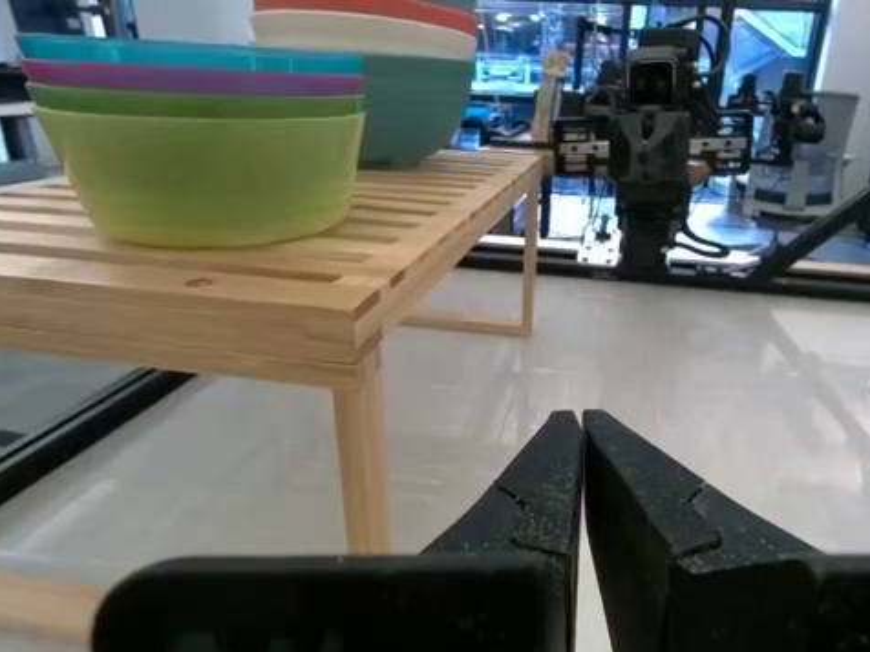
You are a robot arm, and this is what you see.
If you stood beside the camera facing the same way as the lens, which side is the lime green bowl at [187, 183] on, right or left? Left.
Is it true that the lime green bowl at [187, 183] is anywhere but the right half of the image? Yes.
